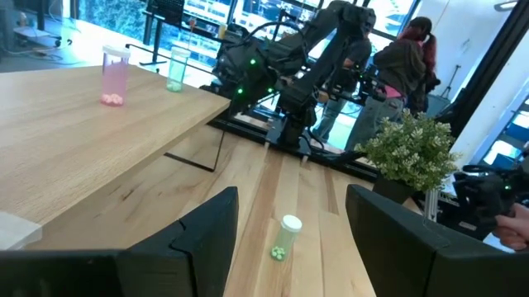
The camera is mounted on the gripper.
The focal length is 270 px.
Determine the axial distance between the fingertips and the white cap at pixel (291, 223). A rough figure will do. The forward offset of the white cap at pixel (291, 223) from the gripper's fingertips along the gripper's axis is 204 mm.
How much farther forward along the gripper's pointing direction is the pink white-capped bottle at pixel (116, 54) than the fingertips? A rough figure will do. The axial distance from the jaws to the pink white-capped bottle at pixel (116, 54) is 197 mm.
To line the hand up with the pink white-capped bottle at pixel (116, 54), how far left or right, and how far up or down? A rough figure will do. In the wrist camera view, aligning the jaws with the pink white-capped bottle at pixel (116, 54) takes a move of 167 mm to the left and 56 mm up.
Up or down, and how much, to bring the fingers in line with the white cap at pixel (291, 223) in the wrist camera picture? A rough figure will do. The up/down offset of the white cap at pixel (291, 223) from the tool axis, in the end effector's frame, is 155 mm down.
